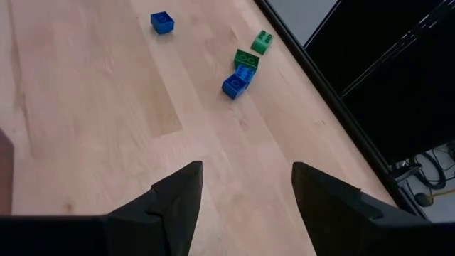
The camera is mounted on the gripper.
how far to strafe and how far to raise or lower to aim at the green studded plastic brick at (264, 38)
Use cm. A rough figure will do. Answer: 7 cm right and 7 cm up in the tool frame.
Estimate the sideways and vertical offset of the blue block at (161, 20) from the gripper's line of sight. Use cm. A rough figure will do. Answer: That's 14 cm left and 10 cm up.
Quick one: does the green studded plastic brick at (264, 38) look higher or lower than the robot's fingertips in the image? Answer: In the image, the green studded plastic brick at (264, 38) appears higher than the robot's fingertips.
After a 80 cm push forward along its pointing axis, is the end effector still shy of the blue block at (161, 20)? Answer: no
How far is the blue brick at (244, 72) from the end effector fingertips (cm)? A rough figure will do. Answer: 34 cm.
